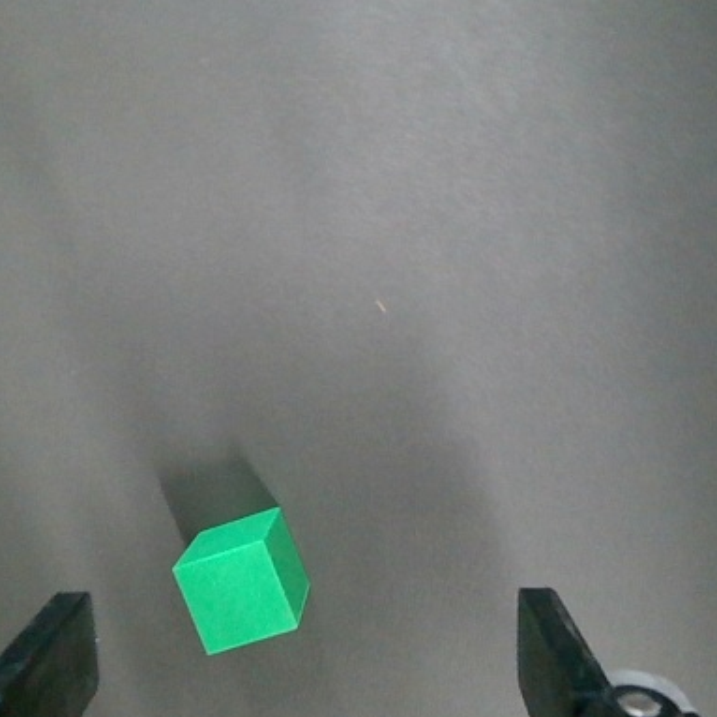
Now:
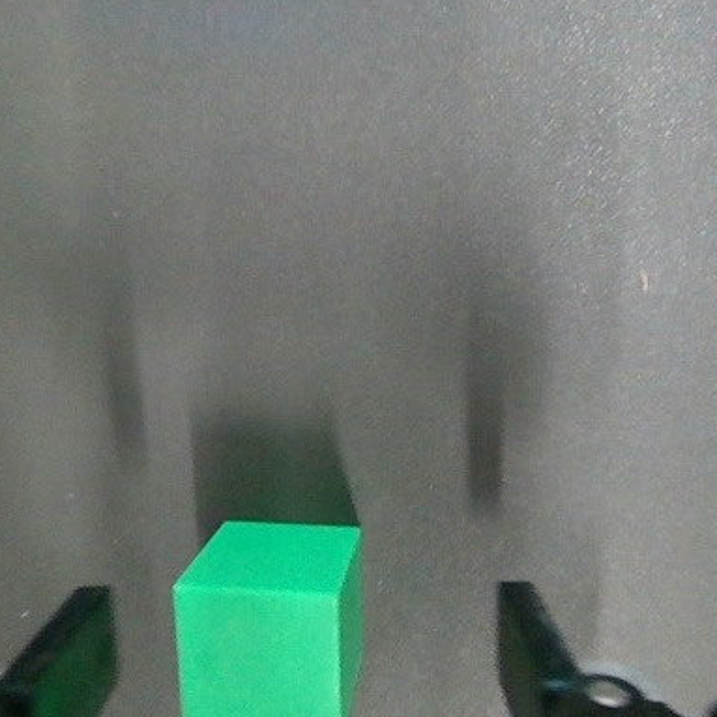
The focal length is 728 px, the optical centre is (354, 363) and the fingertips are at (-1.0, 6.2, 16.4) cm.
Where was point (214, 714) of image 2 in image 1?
[223, 636]
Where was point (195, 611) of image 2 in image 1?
[192, 579]
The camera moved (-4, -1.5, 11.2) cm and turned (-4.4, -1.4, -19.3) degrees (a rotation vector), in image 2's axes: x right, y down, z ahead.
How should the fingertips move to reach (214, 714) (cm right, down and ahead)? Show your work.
In image 1: (223, 636)
Lens distortion: small
Corrected for the turn = (223, 636) rotated by (4.4, 1.4, 19.3) degrees = (172, 520)
Disparity in y = 520 - 714 = -194 px
Pixels from centre = 520 - 363 = 157 px
Depth = (focal length · move down - pixels from centre · move ahead) / disparity = (728 · (-1.5) - 157 · 11.2) / (-194) = (-1092 - 1758.4) / (-194) = -2850.4 / (-194) = 14.7 cm
Right of the camera = (x - centre x) · depth / focal length = (214 - 354) · 14.7 / 728 = -2.8 cm
Down from the camera = (y - centre y) · depth / focal length = (714 - 363) · 14.7 / 728 = 7.1 cm
Offset = (right, down, depth) - fingertips = (-2.8, 7.1, 14.7) - (-1.0, 6.2, 16.4) = (-1.8, 0.9, -1.7) cm
Would the fingertips close on that exact spot? yes
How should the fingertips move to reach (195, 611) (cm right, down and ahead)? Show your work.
In image 1: (192, 579)
Lens distortion: small
Corrected for the turn = (192, 579) rotated by (4.4, 1.4, 19.3) degrees = (161, 459)
Disparity in y = 459 - 611 = -152 px
Pixels from centre = 459 - 363 = 96 px
Depth = (focal length · move down - pixels from centre · move ahead) / disparity = (728 · (-1.5) - 96 · 11.2) / (-152) = (-1092 - 1075.2) / (-152) = -2167.2 / (-152) = 14.3 cm
Right of the camera = (x - centre x) · depth / focal length = (195 - 354) · 14.3 / 728 = -3.1 cm
Down from the camera = (y - centre y) · depth / focal length = (611 - 363) · 14.3 / 728 = 4.9 cm
Offset = (right, down, depth) - fingertips = (-3.1, 4.9, 14.3) - (-1.0, 6.2, 16.4) = (-2.1, -1.3, -2.1) cm
Would the fingertips close on that exact spot? maybe
